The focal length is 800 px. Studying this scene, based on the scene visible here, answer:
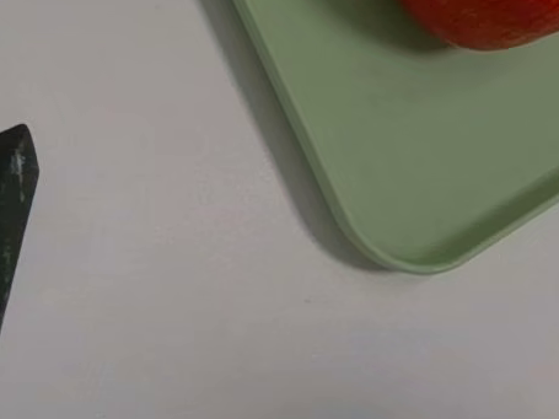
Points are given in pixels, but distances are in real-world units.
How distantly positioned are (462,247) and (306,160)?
0.212ft

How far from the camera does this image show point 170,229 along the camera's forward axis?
244 mm

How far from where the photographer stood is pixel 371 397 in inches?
10.42

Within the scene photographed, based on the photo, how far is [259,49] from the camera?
9.97 inches

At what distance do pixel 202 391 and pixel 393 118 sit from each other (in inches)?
4.44

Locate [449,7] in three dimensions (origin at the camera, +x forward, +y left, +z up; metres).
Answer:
(0.249, -0.053, 0.064)

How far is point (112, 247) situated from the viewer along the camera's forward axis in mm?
236

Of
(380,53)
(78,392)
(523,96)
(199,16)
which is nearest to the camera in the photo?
(78,392)

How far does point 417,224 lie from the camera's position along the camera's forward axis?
0.275 metres

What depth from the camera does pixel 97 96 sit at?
239mm

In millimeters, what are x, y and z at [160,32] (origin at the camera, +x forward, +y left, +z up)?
(249, 38, 56)

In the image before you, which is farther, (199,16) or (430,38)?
(430,38)

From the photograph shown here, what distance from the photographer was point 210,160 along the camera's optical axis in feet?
0.824

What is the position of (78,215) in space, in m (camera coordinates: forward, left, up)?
(0.233, 0.059, -0.002)

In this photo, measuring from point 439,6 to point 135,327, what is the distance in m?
0.137

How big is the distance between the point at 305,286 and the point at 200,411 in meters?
0.051

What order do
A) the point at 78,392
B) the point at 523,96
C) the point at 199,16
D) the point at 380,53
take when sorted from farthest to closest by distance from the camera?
the point at 523,96
the point at 380,53
the point at 199,16
the point at 78,392

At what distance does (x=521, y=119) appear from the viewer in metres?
0.300

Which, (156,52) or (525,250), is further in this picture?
(525,250)

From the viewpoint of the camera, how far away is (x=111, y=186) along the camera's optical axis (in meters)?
0.238

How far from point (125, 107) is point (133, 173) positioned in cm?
2.1

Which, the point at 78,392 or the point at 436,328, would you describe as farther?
the point at 436,328

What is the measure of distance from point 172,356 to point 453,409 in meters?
0.103
